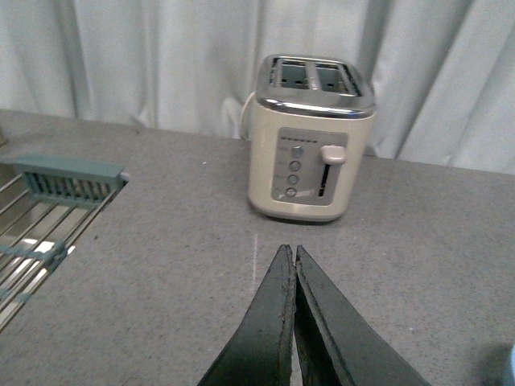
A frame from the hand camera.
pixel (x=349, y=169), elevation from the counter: 10.3 cm
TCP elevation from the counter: 23.5 cm
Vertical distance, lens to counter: 31.0 cm
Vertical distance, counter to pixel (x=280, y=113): 16.9 cm
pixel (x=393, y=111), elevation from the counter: 10.5 cm
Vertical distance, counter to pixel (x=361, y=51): 19.7 cm
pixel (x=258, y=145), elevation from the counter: 12.0 cm
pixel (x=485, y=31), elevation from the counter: 24.7 cm
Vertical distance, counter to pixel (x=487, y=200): 0.0 cm
